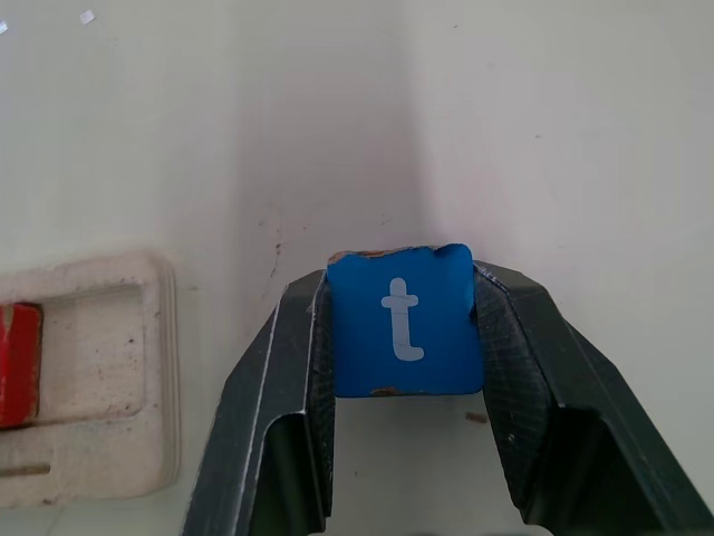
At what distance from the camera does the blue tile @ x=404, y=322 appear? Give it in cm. approx. 9.0 cm
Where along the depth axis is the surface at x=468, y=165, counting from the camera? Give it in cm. approx. 11.0 cm
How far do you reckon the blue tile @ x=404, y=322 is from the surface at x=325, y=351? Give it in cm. approx. 1.9 cm
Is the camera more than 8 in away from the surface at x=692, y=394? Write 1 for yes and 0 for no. 0
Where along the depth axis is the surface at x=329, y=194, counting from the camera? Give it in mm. approx. 115 mm
